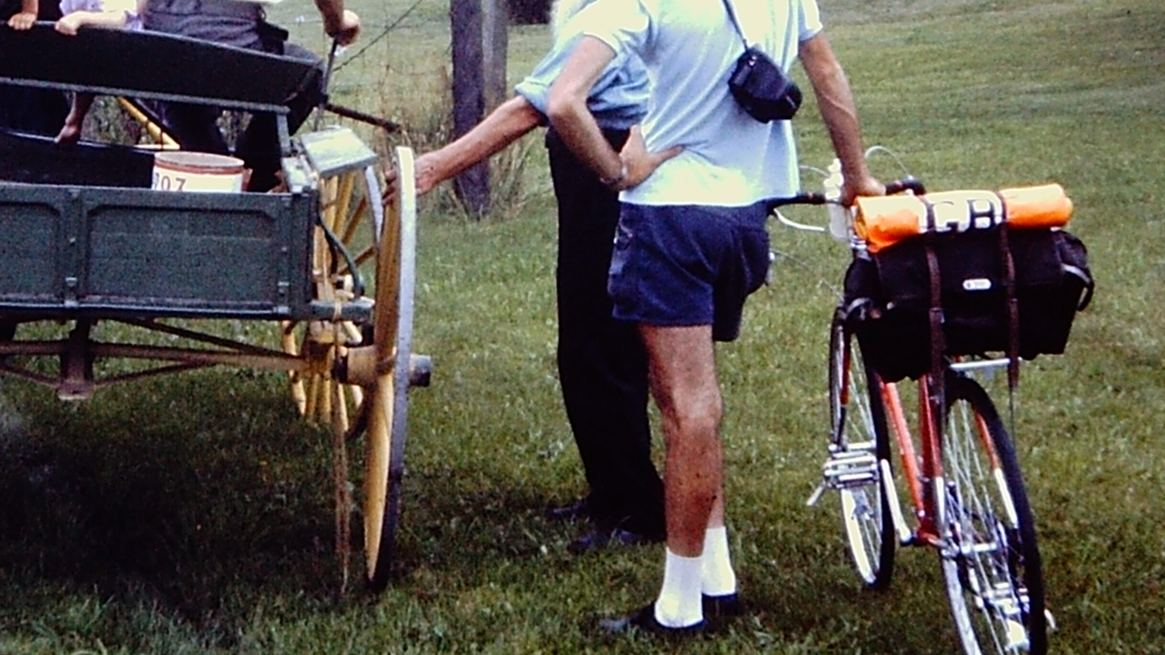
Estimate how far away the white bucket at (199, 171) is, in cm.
657.8
